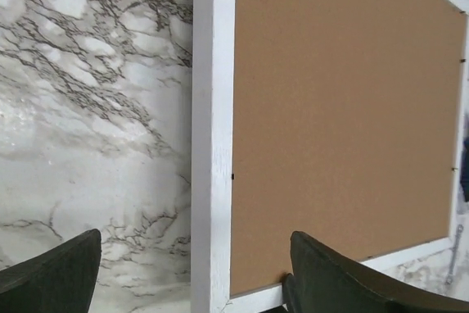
What is the current distance between the fingertips and the brown fibreboard backing located at [348, 80]? (Unit: inches)
9.7

